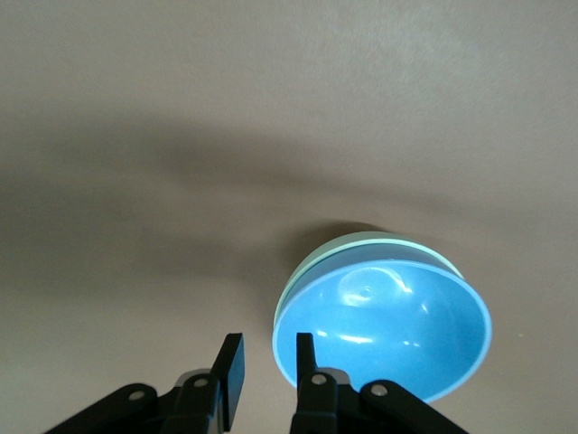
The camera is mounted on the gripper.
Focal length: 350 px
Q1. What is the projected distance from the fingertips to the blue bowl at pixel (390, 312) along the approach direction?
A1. 9.3 cm

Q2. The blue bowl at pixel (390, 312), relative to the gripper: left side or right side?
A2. right

